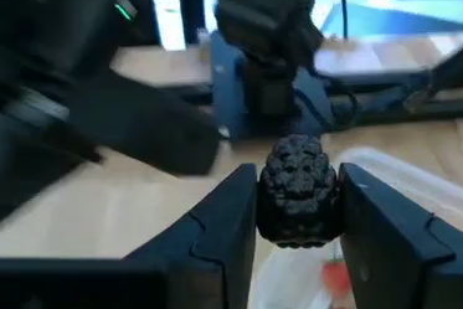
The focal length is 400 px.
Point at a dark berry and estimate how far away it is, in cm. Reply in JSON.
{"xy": [297, 190], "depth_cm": 9.7}
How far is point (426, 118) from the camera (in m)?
0.438
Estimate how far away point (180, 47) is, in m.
0.555
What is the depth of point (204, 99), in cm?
45.7
